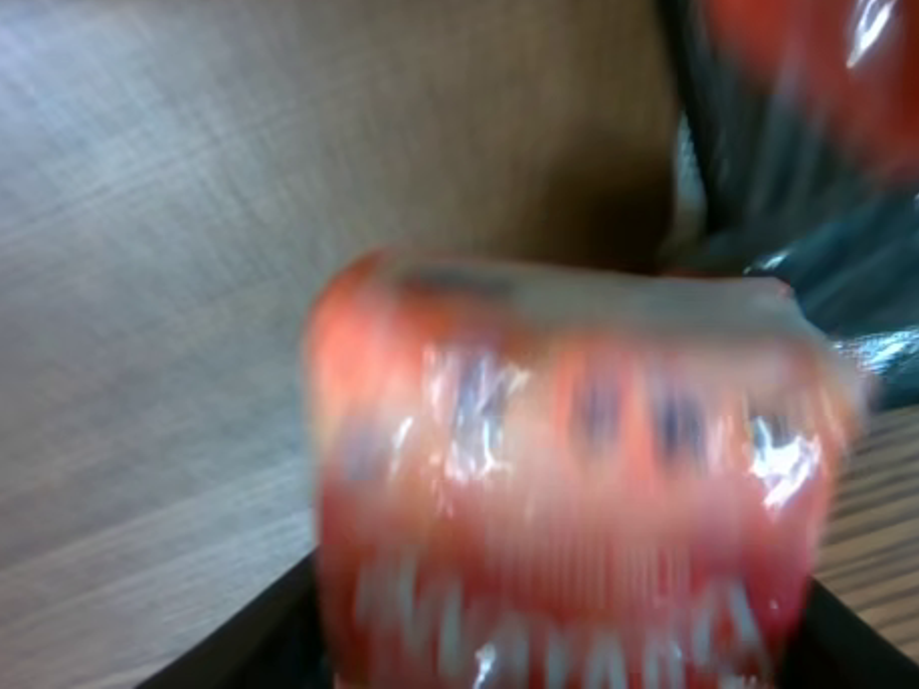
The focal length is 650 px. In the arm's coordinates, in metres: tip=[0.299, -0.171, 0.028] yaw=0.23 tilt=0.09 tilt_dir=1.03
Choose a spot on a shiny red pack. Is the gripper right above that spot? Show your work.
Shiny red pack: at (580, 509)
Spot straight below the gripper: (534, 422)
Error right in the image ≈ 0.001 m
Error up in the image ≈ 0.027 m (measured in the arm's xy plane; from this camera angle, the point appears below the landing spot)
Image right, in the arm's axes = (cos(yaw), sin(yaw)) = (cos(0.23), sin(0.23)) = (0.974, 0.228)
Image up, in the arm's axes = (-sin(yaw), cos(yaw)) = (-0.228, 0.974)
Move = error right * image right + error up * image up = 0.001 * (0.974, 0.228) + 0.027 * (-0.228, 0.974) = (-0.005, 0.027) m
Goal = tip + move = (0.299, -0.171) + (-0.005, 0.027) = (0.294, -0.144) m
Length of the move = sqrt((-0.005)^2 + 0.027^2) = 0.027 m
Lined up (within 0.02 m)? 0.027 >= 0.02, so no
